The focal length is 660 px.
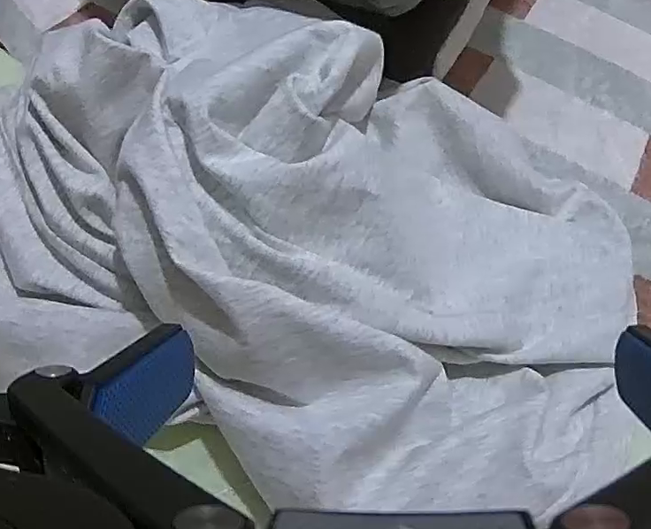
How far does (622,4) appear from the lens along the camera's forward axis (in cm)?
55.6

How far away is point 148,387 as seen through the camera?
0.397 feet

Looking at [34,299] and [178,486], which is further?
[34,299]

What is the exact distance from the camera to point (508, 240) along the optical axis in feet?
1.21

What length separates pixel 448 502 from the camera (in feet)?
0.89

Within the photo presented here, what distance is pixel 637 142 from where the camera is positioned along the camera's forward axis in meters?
0.46

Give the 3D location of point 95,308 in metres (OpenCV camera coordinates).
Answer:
(-0.110, 0.023, 0.302)

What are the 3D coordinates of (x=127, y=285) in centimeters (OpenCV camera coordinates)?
(-9.2, 1.1, 29.8)

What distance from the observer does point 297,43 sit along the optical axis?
285 mm

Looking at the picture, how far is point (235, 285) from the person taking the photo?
0.836ft

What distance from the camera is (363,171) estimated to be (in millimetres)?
289

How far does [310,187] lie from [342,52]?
6.4 cm

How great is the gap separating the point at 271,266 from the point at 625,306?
0.677 feet

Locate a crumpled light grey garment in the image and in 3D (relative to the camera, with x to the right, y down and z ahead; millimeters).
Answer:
(302, 207), at (-9, -24, 276)

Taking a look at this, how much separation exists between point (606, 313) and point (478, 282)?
77mm

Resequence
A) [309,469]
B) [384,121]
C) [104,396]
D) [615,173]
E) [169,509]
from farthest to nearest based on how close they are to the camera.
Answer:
[615,173] > [384,121] > [309,469] > [104,396] > [169,509]

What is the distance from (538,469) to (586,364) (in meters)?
0.08

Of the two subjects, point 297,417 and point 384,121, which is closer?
point 297,417
